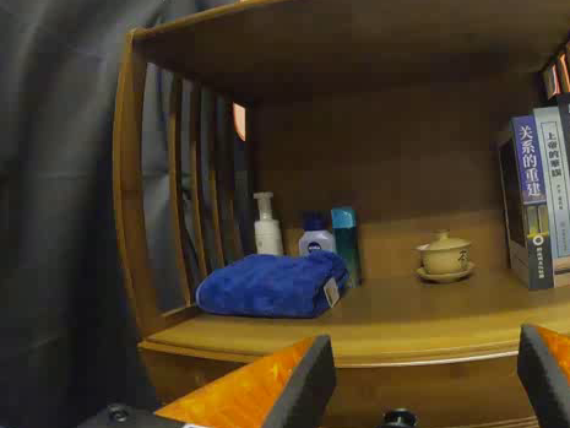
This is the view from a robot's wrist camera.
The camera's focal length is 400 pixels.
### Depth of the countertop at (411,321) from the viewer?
Its depth is about 16 inches.

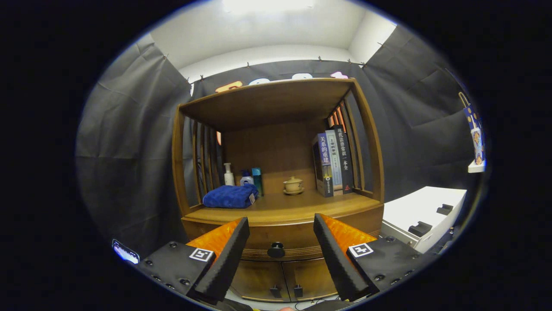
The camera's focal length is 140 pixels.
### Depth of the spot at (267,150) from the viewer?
Its depth is about 27 inches.

